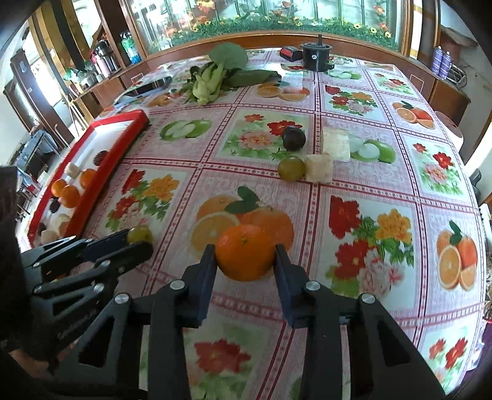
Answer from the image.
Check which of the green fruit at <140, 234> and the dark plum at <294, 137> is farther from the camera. dark plum
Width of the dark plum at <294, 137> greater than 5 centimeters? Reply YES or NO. NO
